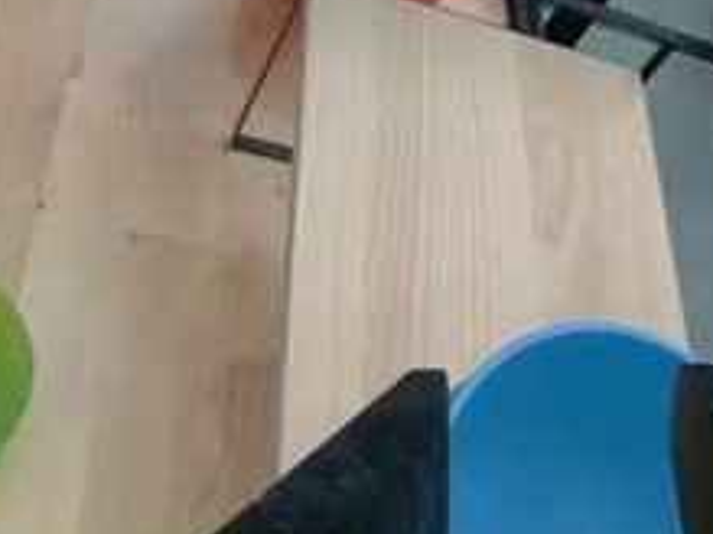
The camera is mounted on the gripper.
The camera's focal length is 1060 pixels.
1. Which of the point at (701, 167) and the point at (525, 262) is the camera farther from?
the point at (701, 167)
2. What distance separates the point at (76, 154) from the camera? Report lengths in mm. A rough figure will do.
606 mm
3. Please report the distance between the lens and the point at (659, 229). Report lengths in mm. A rough figure will do.
527 mm
4. Say how far the point at (76, 154) is from the point at (105, 477). Report lengths in mm. A rough figure will do.
189 mm
5. Find the depth of the point at (105, 477). Report lengths in mm. A rough figure will do.
518 mm
